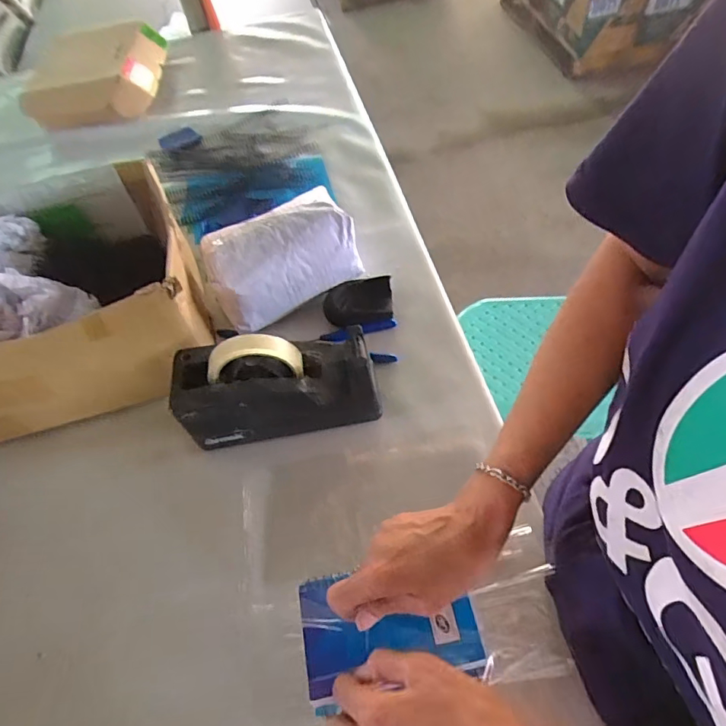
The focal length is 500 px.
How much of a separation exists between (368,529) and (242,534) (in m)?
0.12

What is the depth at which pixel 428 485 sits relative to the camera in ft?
1.61

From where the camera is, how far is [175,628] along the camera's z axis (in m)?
0.45

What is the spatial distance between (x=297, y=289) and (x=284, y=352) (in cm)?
13.7

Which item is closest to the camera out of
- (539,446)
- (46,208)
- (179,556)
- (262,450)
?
(539,446)

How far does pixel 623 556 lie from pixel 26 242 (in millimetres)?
650

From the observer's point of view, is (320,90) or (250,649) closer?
(250,649)

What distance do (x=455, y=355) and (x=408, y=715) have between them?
367 mm

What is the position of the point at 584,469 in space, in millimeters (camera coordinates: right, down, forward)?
(177, 86, 398)

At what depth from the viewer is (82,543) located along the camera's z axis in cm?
49.0

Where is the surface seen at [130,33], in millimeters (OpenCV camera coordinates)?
(-466, -661, 997)

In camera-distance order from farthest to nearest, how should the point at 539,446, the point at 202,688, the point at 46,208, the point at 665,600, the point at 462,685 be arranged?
the point at 46,208 → the point at 202,688 → the point at 539,446 → the point at 462,685 → the point at 665,600

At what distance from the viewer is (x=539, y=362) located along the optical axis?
0.36 m

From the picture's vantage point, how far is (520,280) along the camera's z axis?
1624mm

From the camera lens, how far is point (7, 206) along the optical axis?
0.58 metres

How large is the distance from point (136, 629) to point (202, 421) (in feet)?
0.63

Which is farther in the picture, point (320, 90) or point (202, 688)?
point (320, 90)

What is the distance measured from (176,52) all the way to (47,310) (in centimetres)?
83.3

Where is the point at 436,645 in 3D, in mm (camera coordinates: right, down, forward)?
(55, 210, 370)

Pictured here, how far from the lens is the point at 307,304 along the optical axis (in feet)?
2.05

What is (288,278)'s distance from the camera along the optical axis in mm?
576

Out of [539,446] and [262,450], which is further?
[262,450]

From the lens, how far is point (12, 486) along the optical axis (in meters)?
0.53
